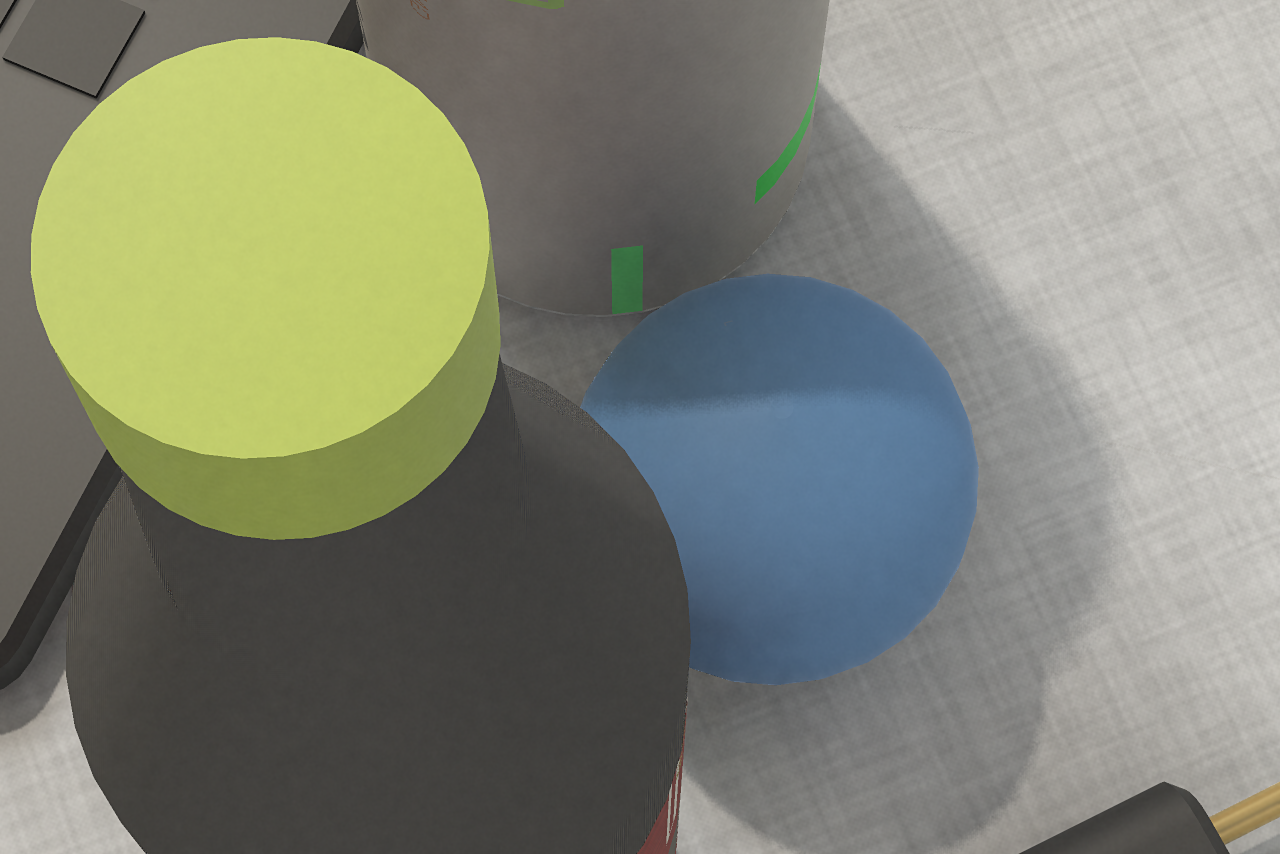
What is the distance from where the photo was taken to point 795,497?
1.205 feet

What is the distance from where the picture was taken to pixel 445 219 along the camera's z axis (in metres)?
0.19

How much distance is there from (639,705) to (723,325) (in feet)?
0.40

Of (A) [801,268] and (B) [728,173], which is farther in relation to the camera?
(A) [801,268]

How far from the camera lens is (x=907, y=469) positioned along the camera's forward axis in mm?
373

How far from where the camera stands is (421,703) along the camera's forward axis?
0.24m

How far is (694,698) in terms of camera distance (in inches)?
16.30

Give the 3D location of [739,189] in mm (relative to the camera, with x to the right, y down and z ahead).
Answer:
(14, -34, 404)

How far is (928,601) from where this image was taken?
0.39 metres

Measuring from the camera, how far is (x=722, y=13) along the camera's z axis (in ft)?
1.15

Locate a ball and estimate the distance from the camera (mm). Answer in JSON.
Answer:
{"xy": [794, 470], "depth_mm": 367}

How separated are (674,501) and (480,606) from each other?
0.14 metres

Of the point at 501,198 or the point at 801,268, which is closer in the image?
the point at 501,198

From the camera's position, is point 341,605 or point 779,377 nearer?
point 341,605

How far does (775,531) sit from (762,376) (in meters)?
0.02

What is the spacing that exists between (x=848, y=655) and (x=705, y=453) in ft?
0.12

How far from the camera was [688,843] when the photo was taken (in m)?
0.41

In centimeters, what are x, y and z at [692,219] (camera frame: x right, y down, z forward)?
(0.7, -2.9, 40.4)
